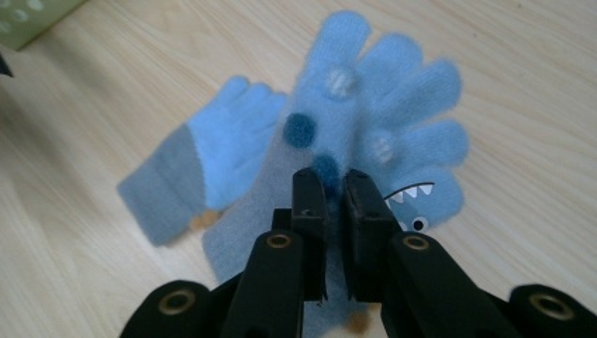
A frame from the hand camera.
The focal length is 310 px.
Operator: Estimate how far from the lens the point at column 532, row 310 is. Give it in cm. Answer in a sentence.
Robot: It's about 5.0 cm away.
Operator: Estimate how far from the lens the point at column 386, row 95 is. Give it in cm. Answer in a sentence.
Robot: The depth is 9.6 cm.
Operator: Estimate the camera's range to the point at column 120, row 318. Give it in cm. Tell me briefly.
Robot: Maybe 20.0 cm.
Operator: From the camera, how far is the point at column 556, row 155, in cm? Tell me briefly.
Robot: Maybe 20.9 cm.
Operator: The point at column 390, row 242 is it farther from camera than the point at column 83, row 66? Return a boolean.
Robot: False
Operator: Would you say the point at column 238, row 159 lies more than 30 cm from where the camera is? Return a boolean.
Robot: False
